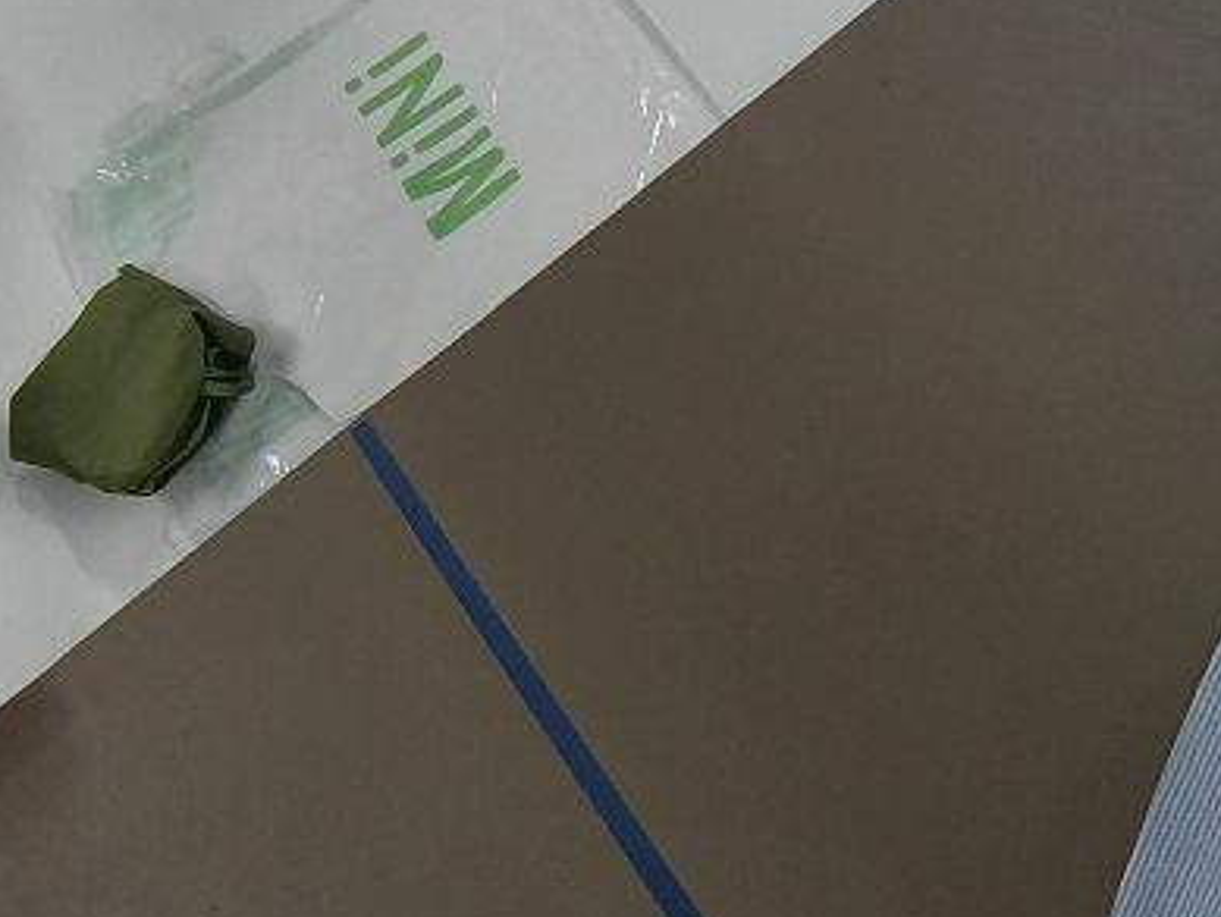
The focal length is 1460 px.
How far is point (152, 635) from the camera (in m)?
0.61
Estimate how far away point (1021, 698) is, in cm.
49.1
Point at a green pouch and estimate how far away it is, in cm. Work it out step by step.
Location: (133, 381)
Opposite edges: (64, 476), (202, 305)
Apparent span = √((202 − 64)² + (476 − 305)²) = 220 px
Actual span ≈ 11.5 cm
Distance = focal length × actual span / apparent span = 1460 × 11.5 / 220 = 76.3 cm
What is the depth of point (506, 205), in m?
0.80
